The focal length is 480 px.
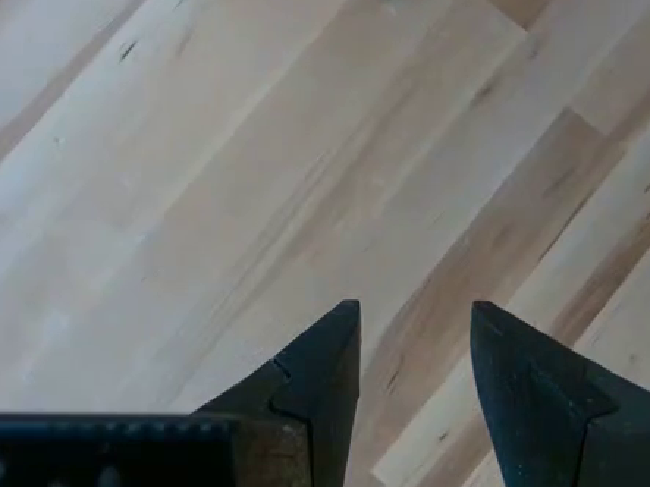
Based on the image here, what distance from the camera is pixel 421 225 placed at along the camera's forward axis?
262mm

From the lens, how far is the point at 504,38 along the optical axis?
0.861ft

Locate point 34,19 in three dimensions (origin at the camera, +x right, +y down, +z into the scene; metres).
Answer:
(-0.164, -0.127, 0.287)

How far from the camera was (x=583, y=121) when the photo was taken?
25.7 centimetres

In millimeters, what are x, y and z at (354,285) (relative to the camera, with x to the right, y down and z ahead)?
(17, 23, 264)

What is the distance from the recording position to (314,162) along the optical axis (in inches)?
10.60

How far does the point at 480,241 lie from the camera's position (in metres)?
0.26

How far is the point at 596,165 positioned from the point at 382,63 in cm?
13.6

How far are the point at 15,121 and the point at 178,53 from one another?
0.10m

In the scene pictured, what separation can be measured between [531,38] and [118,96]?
0.783ft

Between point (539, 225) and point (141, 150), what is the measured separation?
8.96 inches

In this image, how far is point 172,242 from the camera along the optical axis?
274 millimetres

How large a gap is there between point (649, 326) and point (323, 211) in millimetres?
195

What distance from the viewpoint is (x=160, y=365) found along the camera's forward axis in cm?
27.2

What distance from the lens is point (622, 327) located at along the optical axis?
25.0cm

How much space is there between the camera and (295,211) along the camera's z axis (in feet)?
0.88

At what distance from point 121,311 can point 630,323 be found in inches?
11.19

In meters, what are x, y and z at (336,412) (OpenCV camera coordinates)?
(0.002, 0.026, 0.074)
